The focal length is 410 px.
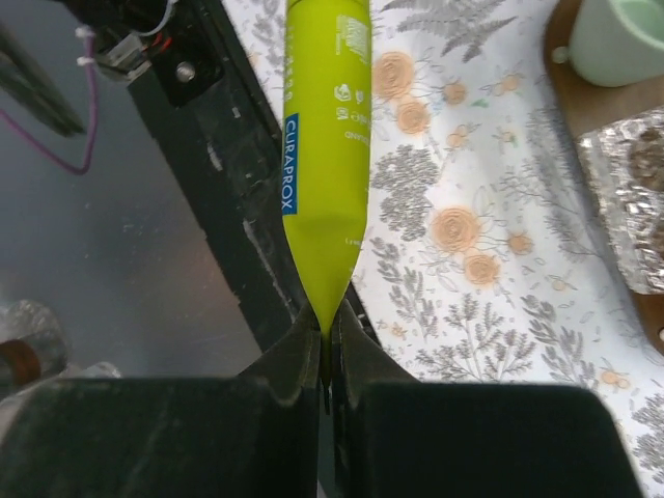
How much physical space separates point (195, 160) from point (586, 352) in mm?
418

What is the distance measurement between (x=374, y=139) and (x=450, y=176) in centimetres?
7.7

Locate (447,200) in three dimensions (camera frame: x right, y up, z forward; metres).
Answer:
(0.102, 0.047, 0.360)

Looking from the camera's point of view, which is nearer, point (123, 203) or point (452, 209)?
point (452, 209)

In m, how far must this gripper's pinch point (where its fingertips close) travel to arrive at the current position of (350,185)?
0.05

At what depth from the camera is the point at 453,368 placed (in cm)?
38.3

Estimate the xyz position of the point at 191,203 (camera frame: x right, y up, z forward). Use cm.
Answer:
(-15.4, 5.4, 44.6)

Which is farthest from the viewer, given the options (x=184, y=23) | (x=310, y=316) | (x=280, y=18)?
(x=184, y=23)

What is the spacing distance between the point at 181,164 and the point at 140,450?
451 mm

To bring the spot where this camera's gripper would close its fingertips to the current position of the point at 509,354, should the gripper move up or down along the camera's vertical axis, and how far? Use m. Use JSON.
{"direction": "down", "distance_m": 0.072}

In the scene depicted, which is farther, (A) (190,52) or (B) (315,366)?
(A) (190,52)

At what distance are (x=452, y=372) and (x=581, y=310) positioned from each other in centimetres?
12.4

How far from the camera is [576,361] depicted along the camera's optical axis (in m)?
0.35

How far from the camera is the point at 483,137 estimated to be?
0.34m

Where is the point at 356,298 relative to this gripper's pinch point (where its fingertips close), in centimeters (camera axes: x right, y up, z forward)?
(2.5, -2.5, 25.4)

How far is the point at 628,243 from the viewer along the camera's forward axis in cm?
23.6

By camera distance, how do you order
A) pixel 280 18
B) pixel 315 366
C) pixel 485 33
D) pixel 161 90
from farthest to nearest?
pixel 161 90, pixel 280 18, pixel 485 33, pixel 315 366

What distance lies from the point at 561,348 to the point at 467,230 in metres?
0.13

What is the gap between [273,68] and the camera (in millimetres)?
390

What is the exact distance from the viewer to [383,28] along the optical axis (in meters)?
0.35

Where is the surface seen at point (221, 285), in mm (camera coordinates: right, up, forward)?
(-123, -36, 451)

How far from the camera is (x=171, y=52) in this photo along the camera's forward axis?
0.42 m

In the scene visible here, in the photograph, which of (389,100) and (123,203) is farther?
(123,203)

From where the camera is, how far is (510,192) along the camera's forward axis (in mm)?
343

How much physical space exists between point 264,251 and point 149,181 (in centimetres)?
16.0

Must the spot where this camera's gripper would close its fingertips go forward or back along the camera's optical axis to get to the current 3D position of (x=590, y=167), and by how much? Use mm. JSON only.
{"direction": "forward", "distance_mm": 105}

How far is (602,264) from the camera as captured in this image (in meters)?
0.33
